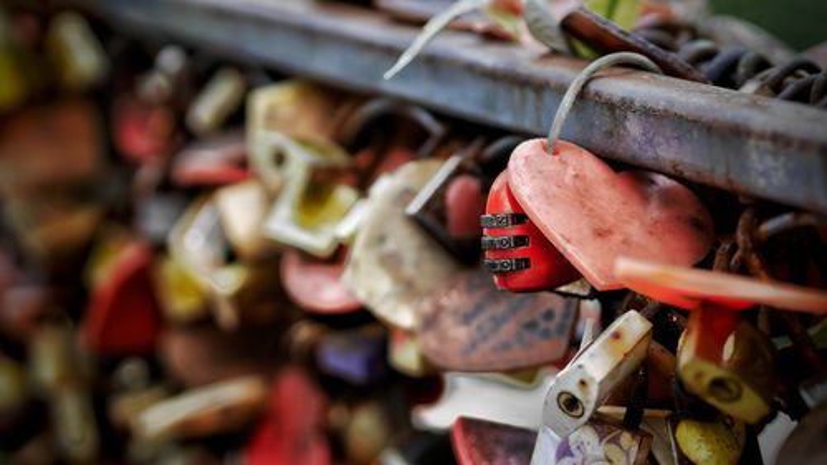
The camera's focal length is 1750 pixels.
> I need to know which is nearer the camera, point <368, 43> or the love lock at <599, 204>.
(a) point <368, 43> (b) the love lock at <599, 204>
b
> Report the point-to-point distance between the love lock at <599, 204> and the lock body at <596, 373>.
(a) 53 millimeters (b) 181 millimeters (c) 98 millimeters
a
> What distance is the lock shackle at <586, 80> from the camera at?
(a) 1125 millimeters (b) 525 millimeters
b
